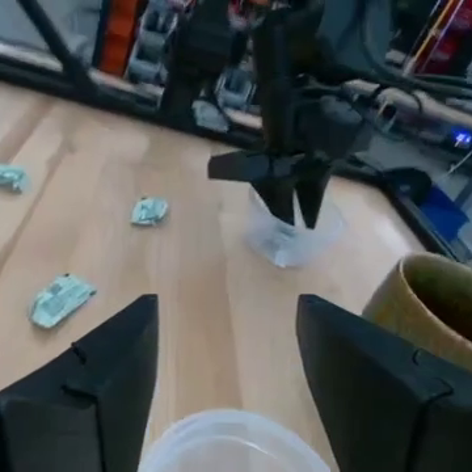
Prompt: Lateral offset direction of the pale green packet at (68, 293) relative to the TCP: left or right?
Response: Left

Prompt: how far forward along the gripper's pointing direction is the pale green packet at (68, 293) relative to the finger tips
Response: 18.8 cm

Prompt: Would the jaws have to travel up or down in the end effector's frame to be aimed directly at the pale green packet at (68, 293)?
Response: Down

